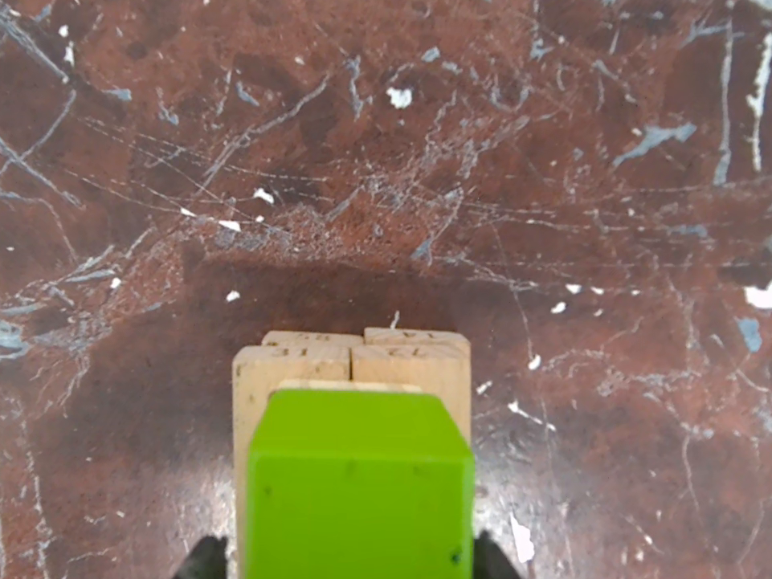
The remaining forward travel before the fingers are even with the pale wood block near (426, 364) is 0.030 metres.
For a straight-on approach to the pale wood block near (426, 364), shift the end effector 0.020 metres right and 0.017 metres up.
